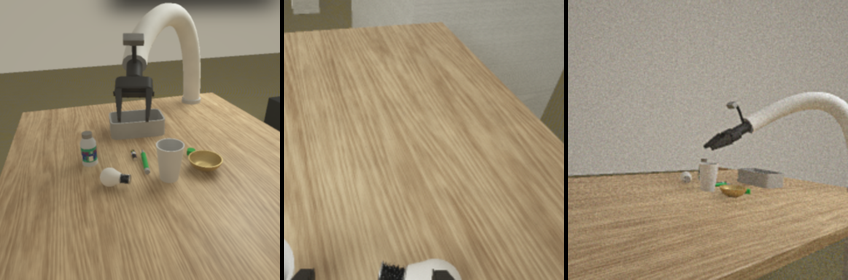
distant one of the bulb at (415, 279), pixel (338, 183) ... pixel (338, 183)
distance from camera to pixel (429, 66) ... 28.5 in
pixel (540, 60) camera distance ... 48.0 in
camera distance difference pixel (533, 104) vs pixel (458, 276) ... 40.4 in
